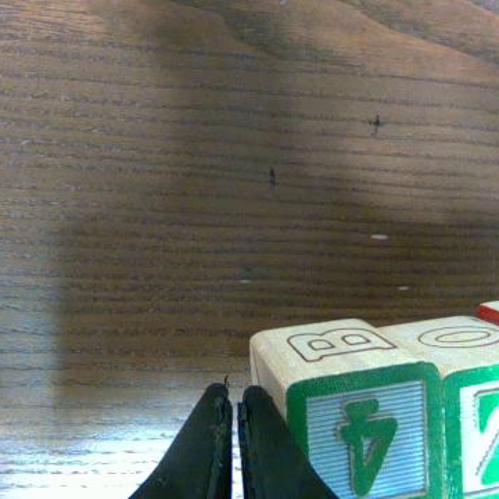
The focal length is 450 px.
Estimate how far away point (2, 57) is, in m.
0.12
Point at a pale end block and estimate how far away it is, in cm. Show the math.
Pixel: (354, 388)
Endpoints: (279, 409), (441, 409)
Size in pixels = 441 - 279 = 162 px
Real size ≈ 3.0 cm
Depth = focal length * real size / size in pixels = 450 * 3.0 / 162 = 8.3 cm
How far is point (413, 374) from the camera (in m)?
0.08
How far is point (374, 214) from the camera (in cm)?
13.9
